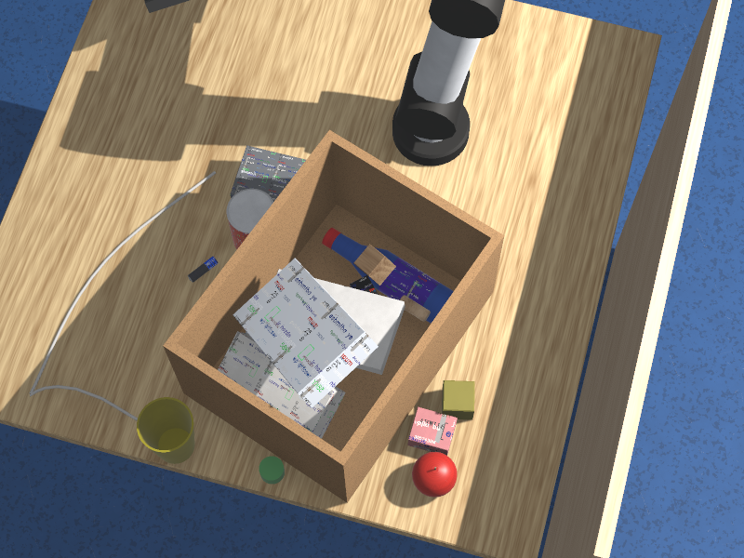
- line length the surface at (418, 72) to the box at (304, 332) (meters): 0.45
- the cup at (167, 429) range from camera (meters): 2.13
- far object the surface at (46, 204) vs the box at (304, 332): surface at (46, 204)
- the block at (458, 399) depth estimate (meters): 2.11
- camera-to-surface at (418, 72) distance (meters): 2.13
- viewer distance to the surface at (478, 20) (meters): 1.89
